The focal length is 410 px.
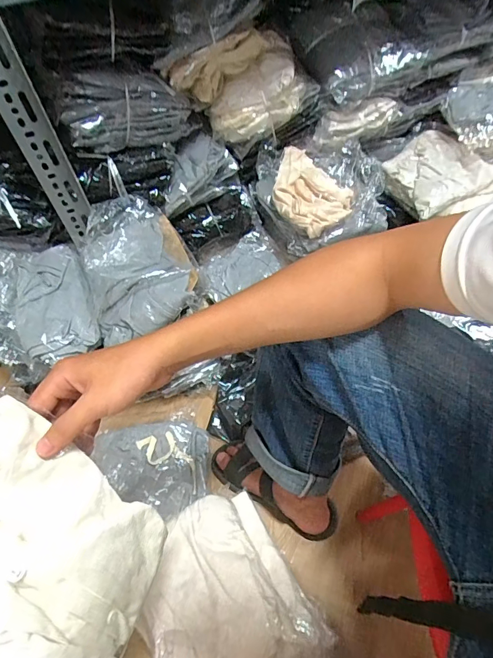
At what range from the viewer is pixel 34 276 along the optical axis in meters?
0.810

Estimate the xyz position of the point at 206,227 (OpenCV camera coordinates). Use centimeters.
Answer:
(-8.9, -22.8, 92.6)

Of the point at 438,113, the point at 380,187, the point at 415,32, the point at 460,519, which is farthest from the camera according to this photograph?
the point at 438,113

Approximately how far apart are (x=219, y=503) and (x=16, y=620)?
16.06 inches

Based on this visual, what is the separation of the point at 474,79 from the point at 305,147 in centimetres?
42.7

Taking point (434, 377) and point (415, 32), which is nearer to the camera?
point (434, 377)

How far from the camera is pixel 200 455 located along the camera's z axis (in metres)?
0.823

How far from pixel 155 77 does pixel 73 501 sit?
711mm

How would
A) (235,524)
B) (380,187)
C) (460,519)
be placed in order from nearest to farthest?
(460,519) → (235,524) → (380,187)

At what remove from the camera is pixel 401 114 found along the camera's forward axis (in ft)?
3.146

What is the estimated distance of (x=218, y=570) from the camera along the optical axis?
24.22 inches

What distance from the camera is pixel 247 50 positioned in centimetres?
75.5

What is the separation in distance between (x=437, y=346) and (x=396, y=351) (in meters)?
0.044

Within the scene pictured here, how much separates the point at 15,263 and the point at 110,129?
1.059ft

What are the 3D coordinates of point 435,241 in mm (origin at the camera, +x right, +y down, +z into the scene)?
(156, -72, 340)

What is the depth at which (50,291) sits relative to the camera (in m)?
0.790

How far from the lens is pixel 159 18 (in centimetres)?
65.4

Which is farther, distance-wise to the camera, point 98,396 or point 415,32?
point 415,32

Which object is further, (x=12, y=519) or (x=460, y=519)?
(x=460, y=519)

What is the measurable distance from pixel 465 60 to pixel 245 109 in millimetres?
529

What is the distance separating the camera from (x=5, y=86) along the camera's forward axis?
58.3cm

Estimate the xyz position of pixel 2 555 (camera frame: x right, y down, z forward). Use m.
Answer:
(-0.190, 0.177, 0.321)

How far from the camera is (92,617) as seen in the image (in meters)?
0.356
